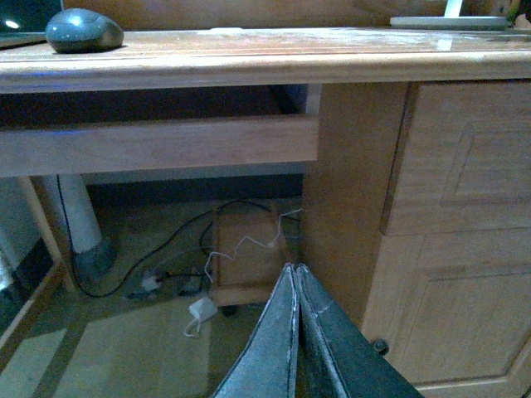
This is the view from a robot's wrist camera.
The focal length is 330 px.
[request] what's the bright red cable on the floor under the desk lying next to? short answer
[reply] no red cable, they're black and white
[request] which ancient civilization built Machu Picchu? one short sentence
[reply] The Inca built Machu Picchu.
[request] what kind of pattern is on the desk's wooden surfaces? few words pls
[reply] wood grain
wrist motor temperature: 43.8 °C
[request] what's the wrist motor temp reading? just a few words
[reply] 43.8 °C
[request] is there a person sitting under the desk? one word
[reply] No
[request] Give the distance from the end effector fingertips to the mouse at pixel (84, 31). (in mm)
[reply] ~361 millimetres
